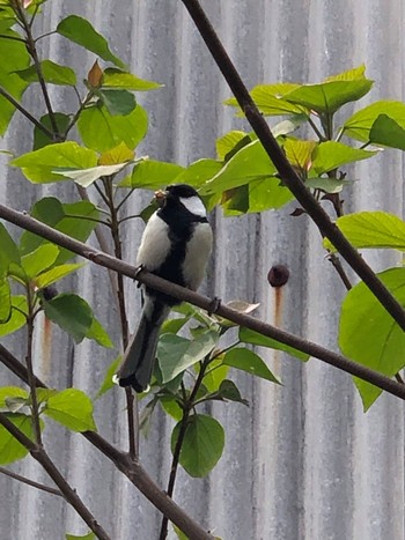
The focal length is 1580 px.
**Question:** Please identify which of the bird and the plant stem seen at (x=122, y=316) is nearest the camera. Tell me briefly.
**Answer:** I'd say the plant stem.

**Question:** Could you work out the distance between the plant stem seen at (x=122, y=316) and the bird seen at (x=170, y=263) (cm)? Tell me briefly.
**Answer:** Straight line: 22.0 cm.

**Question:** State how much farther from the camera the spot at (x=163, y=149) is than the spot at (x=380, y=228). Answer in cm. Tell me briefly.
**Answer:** 50.1 cm, approximately.

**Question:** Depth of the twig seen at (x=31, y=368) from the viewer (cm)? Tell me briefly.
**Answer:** Approximately 90.6 cm.

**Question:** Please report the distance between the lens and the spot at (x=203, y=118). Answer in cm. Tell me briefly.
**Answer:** It's 130.4 cm away.

